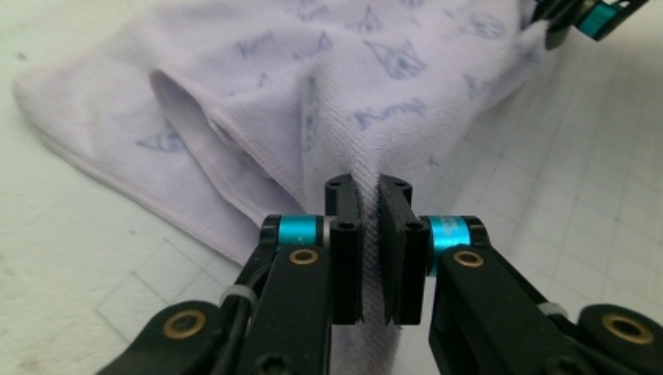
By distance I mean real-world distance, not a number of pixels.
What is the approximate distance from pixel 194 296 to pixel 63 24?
22.6cm

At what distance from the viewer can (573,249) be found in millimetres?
180

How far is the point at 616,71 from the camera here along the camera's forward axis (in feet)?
0.910

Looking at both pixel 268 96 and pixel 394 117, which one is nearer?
pixel 394 117

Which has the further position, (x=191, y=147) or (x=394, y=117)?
(x=191, y=147)

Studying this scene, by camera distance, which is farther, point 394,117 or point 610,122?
point 610,122

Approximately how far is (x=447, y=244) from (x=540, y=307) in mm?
24

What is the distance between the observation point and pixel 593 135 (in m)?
0.232

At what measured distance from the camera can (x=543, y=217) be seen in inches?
7.45

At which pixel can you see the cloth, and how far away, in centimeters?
(329, 100), 14.5 centimeters

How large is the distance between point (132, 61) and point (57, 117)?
2.33 inches

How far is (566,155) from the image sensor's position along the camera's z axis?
219mm

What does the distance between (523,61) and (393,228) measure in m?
0.154

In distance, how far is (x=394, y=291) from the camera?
8.0 centimetres

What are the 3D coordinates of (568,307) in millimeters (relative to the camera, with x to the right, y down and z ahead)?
(115, 58, 162)

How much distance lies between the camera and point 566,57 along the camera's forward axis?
281 mm

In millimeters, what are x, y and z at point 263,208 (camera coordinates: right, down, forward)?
(-33, 11, 170)

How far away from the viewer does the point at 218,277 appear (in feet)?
0.505
